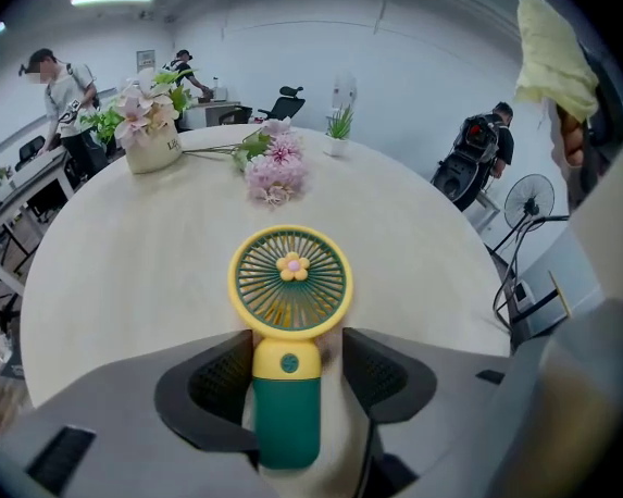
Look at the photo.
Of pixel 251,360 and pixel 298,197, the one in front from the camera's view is pixel 251,360.
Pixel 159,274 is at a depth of 0.115m.
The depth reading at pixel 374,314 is 0.140m.
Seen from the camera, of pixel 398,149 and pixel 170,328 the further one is pixel 398,149.
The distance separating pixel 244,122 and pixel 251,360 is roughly 2.897m.
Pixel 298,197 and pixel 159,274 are 0.198m apart.
